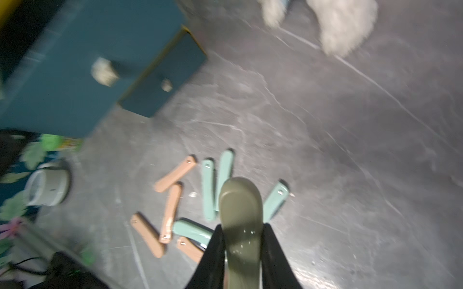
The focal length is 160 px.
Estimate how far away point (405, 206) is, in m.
0.20
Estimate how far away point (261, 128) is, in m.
0.28
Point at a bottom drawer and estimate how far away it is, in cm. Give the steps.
Location: (182, 60)
Edge pixels: (133, 112), (196, 42)
Size in the image = √((196 - 133)² + (112 - 42)²) = 94 px
Physical size ≈ 18.2 cm
Distance from the camera = focal length · physical size / size in the image = 160 · 18.2 / 94 = 31.0 cm
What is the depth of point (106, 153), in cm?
39.9
